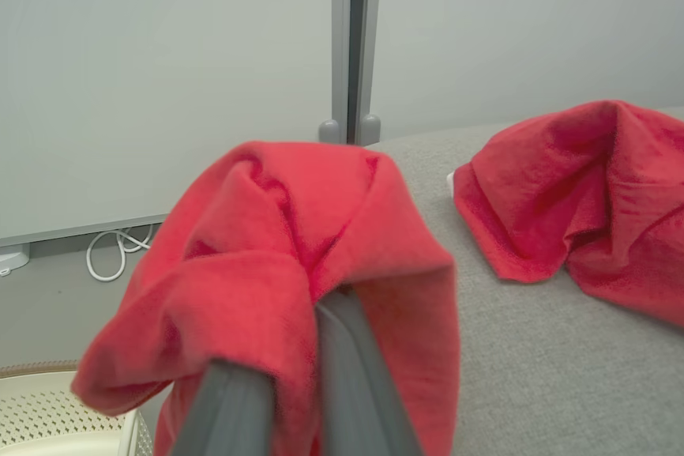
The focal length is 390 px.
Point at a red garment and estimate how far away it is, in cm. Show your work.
Location: (604, 189)
Edge pixels: (621, 304), (675, 119)
Size in the image = sqrt((675 - 621)**2 + (304 - 119)**2) = 193 px
Physical size ~ 10.8 cm
Depth = focal length * physical size / size in the image = 390 * 10.8 / 193 = 21.8 cm
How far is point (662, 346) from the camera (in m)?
0.206
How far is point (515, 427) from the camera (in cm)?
19.3
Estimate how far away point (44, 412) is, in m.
0.489
